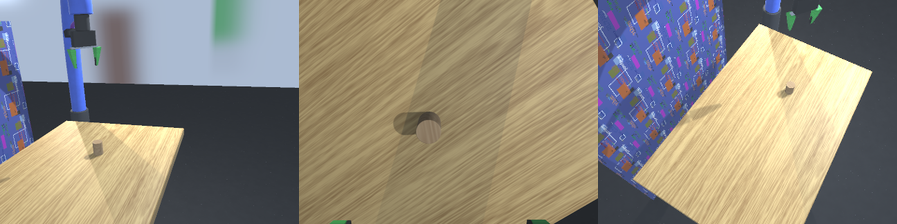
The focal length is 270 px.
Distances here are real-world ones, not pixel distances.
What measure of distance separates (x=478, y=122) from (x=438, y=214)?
16.8cm

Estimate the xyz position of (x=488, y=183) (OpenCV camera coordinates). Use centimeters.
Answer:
(6.3, 11.3, 43.3)

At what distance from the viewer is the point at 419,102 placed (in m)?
0.396

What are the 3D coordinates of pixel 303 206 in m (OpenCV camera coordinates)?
(-0.238, 0.155, 0.431)

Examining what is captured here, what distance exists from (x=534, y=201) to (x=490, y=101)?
182 mm

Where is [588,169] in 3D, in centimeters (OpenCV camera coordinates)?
(21.6, 8.8, 43.3)

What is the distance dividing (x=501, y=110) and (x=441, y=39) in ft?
0.443

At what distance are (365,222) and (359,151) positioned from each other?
0.127m

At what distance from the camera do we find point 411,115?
401 millimetres

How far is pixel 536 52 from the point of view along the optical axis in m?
0.386

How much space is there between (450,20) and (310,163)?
11.96 inches

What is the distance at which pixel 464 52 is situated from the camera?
1.251 ft

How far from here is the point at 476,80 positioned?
0.392 metres

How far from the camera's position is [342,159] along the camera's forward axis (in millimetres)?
414

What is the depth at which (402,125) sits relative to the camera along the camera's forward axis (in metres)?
0.404

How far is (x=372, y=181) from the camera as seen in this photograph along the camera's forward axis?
1.393ft

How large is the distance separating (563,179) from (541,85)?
155 millimetres

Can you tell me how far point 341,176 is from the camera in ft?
1.379
